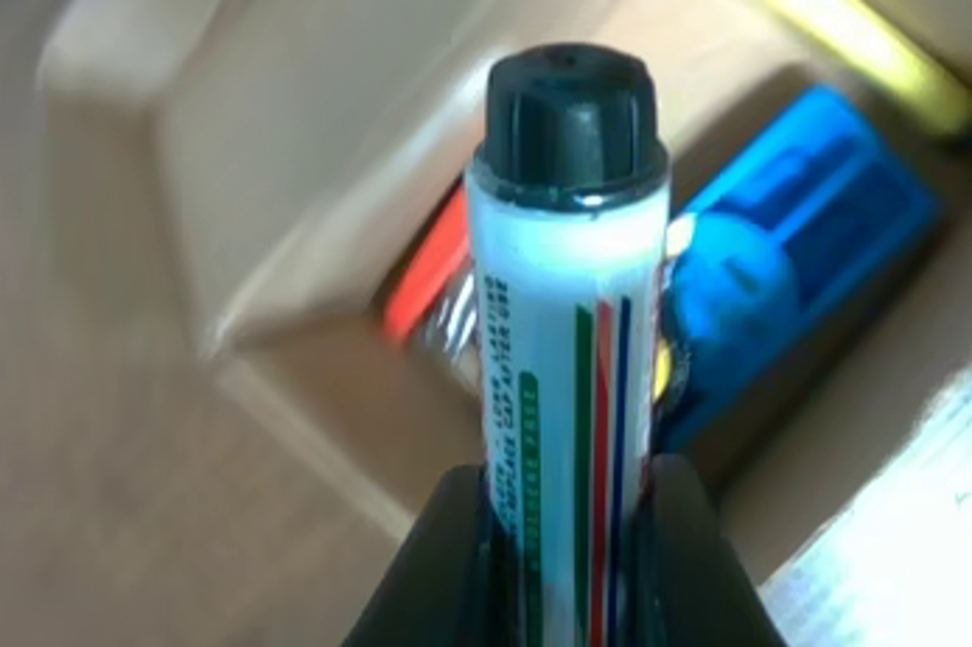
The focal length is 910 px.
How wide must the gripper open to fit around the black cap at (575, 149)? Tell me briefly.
Probably around 0.012 m.
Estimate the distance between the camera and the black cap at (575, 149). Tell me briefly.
0.062 m.
